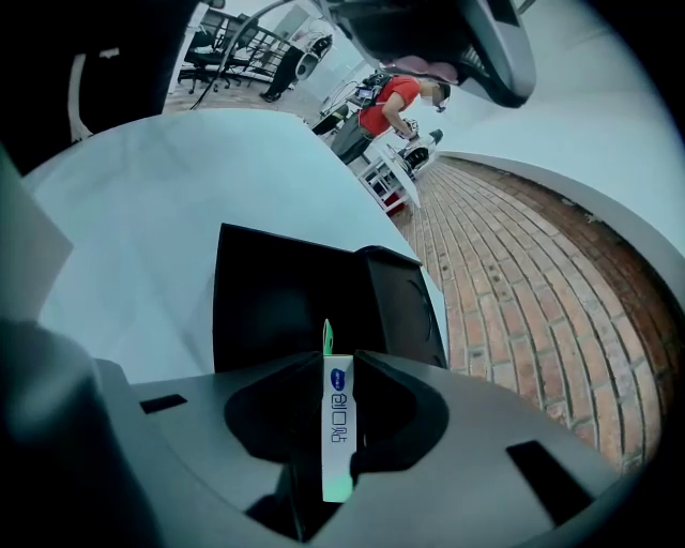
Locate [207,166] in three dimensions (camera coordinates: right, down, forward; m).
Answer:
(-0.166, -0.130, 0.143)

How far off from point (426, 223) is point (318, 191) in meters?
1.06

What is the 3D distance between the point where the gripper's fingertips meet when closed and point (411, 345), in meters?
0.09

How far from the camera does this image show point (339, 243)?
26.0 centimetres

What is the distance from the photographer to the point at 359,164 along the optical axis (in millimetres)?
2923

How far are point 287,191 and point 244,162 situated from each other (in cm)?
7.7

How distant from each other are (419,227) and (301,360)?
125.2cm

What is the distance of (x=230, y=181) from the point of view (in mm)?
162

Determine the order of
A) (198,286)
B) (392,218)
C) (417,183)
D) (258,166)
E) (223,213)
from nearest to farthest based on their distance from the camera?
(198,286), (223,213), (258,166), (392,218), (417,183)

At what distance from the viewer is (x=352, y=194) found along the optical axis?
0.36 meters

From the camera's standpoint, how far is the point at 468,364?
0.33 meters

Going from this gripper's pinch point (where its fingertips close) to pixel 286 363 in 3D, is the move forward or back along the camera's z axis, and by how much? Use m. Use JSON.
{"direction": "back", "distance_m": 0.033}

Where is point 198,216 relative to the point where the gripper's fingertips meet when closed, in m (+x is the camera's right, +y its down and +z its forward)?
(-0.136, -0.108, 0.019)

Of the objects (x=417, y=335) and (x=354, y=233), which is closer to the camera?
(x=417, y=335)

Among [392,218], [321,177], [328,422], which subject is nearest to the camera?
[328,422]

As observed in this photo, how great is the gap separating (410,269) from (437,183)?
1914 millimetres

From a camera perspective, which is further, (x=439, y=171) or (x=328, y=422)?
(x=439, y=171)

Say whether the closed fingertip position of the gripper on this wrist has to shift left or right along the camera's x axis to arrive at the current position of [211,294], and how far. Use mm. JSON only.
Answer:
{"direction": "left", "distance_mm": 105}

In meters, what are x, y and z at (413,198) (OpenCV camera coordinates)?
(0.517, -0.535, 1.066)

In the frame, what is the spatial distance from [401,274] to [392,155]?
139.5cm

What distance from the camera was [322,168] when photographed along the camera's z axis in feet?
1.04

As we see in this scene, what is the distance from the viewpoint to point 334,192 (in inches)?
12.19

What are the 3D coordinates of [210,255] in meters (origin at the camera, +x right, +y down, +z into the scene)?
(-0.122, -0.015, 0.125)

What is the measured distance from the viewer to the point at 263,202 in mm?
187

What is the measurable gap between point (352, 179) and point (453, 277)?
0.54 meters

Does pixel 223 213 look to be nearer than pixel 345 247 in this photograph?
Yes

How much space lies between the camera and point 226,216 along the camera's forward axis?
14.7 cm
